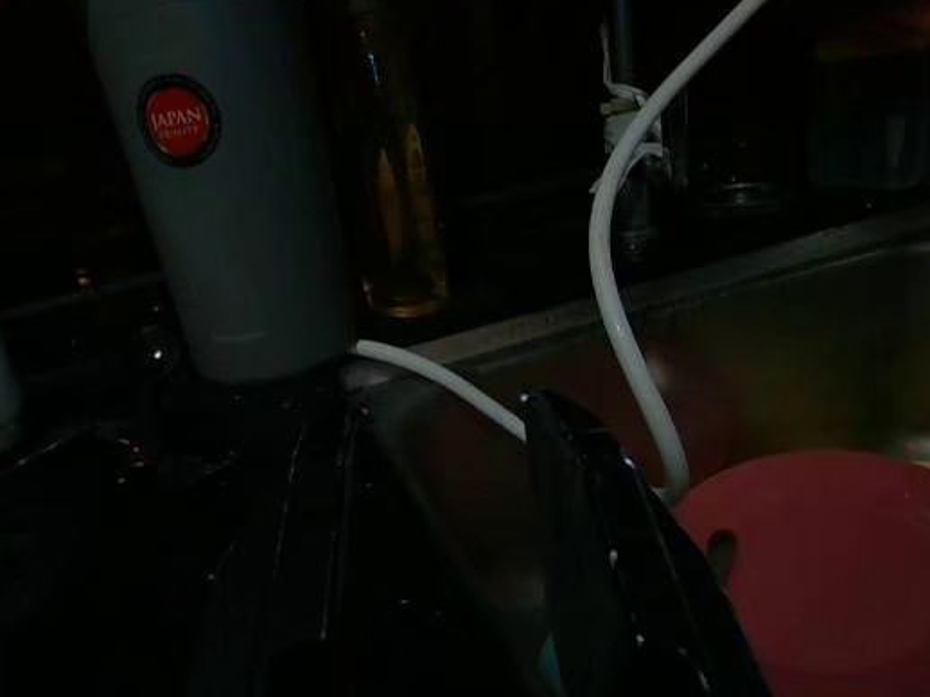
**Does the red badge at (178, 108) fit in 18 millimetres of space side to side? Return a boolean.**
False

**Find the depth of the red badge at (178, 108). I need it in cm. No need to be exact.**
~39 centimetres.

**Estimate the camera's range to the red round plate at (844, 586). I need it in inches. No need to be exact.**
~18 inches.

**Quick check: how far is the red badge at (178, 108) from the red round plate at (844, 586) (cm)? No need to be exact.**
~50 centimetres.

